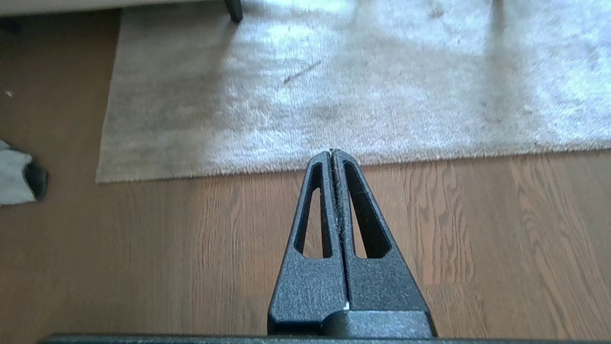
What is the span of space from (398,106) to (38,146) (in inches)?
35.77

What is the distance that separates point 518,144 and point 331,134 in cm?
43.5

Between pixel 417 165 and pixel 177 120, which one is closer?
pixel 417 165

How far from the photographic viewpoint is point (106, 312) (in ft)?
2.14

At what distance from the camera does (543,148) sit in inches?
27.79

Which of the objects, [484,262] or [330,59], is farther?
[330,59]

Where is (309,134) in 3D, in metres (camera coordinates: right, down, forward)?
(0.006, -0.098, 0.737)

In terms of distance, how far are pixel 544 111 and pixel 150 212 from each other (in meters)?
0.96

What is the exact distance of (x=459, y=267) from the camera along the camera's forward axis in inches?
24.99

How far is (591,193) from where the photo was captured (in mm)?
682

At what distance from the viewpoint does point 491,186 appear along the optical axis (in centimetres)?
68.6

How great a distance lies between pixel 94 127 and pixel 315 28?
2.072 ft

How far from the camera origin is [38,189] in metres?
0.74

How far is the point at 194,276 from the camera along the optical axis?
0.66 meters

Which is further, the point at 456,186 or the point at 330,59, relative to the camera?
the point at 330,59

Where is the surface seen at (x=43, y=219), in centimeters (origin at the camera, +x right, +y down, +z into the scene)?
(-61.8, 10.2, 71.9)

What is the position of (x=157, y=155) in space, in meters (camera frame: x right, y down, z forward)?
(-0.360, -0.049, 0.741)

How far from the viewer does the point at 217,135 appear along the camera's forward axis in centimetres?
74.8

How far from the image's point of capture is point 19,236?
0.71 metres

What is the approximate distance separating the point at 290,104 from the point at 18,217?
695mm

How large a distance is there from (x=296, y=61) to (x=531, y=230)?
673mm
